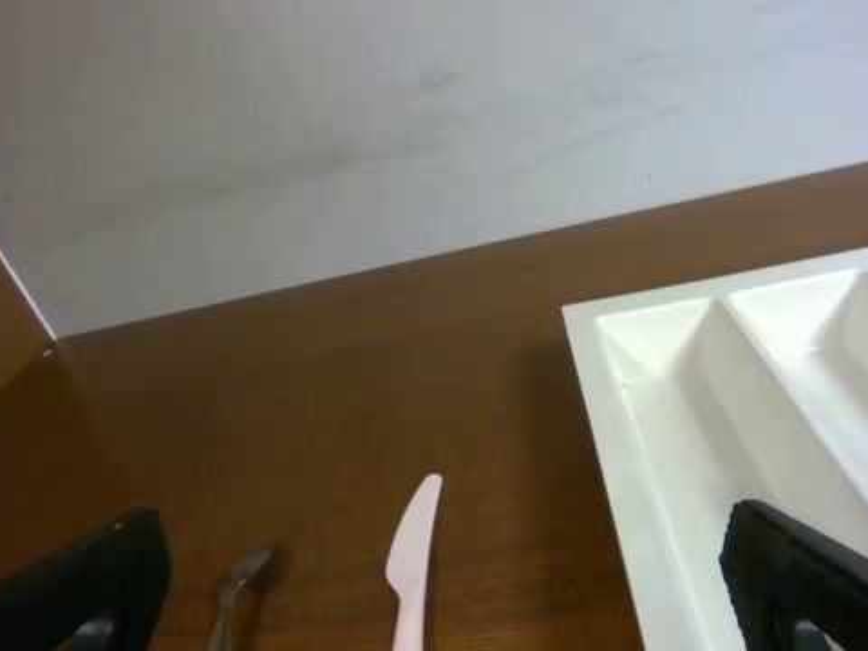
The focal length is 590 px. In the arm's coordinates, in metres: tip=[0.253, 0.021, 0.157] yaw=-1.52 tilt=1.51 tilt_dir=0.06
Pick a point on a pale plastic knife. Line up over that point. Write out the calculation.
Pale plastic knife: at (405, 570)
Spot straight below the gripper: below the image
Error right in the image ≈ -0.062 m
Error up in the image ≈ 0.125 m
Image right, in the arm's axes = (cos(yaw), sin(yaw)) = (cos(-1.52), sin(-1.52)) = (0.051, -0.999)
Image up, in the arm's axes = (-sin(yaw), cos(yaw)) = (0.999, 0.051)
Move = error right × image right + error up × image up = -0.062 × (0.051, -0.999) + 0.125 × (0.999, 0.051) = (0.122, 0.068) m
Target = tip + move = (0.253, 0.021) + (0.122, 0.068) = (0.375, 0.089) m
Length of the move = √(0.122² + 0.068²) = 0.140 m
Lined up before the move (within 0.02 m)? 0.140 ≥ 0.02, so no
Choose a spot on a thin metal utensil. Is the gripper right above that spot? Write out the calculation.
Thin metal utensil: at (245, 568)
Spot straight below the gripper: below the image
Error right in the image ≈ -0.149 m
Error up in the image ≈ 0.138 m
Image right, in the arm's axes = (cos(yaw), sin(yaw)) = (cos(-1.52), sin(-1.52)) = (0.051, -0.999)
Image up, in the arm's axes = (-sin(yaw), cos(yaw)) = (0.999, 0.051)
Move = error right × image right + error up × image up = -0.149 × (0.051, -0.999) + 0.138 × (0.999, 0.051) = (0.130, 0.156) m
Target = tip + move = (0.253, 0.021) + (0.130, 0.156) = (0.383, 0.177) m
Length of the move = √(0.130² + 0.156²) = 0.203 m
Lined up (within 0.02 m)? 0.203 ≥ 0.02, so no
